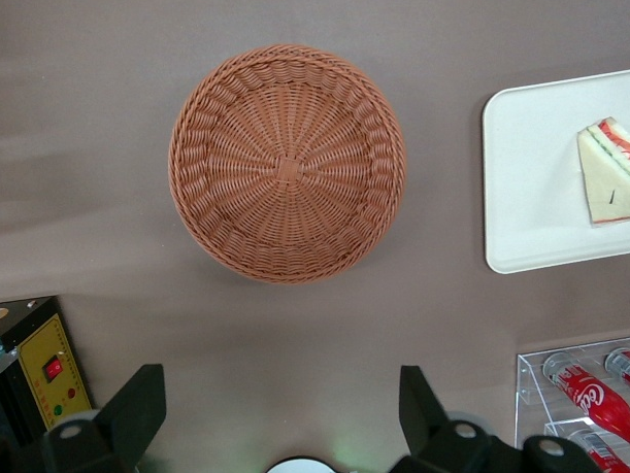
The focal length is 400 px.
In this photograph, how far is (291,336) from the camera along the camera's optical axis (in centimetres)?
62.2

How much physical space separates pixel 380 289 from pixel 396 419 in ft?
0.82

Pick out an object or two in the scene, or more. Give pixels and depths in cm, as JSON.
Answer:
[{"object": "sandwich", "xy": [609, 181], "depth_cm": 53.6}, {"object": "tray", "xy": [529, 176], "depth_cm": 57.1}, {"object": "bottle rack", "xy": [535, 407], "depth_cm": 68.7}]

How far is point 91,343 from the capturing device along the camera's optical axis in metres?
0.60

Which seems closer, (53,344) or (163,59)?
(163,59)

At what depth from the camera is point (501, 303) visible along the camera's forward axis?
0.63m

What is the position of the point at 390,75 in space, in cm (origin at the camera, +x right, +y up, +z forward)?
(9.8, 20.9, 52.2)

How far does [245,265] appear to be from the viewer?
531 millimetres

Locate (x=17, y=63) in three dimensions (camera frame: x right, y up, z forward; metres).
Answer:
(-0.365, 0.212, 0.492)

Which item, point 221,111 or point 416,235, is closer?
point 221,111

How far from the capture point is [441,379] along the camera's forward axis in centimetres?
66.2

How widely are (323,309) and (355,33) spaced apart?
15.16 inches

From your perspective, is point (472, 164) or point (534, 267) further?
point (534, 267)

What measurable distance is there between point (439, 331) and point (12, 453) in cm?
61.0

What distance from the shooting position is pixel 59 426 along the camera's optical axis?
104 mm

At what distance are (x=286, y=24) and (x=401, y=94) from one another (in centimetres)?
17.1

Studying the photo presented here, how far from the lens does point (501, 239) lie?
0.60 metres

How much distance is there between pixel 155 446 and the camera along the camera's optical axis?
667mm
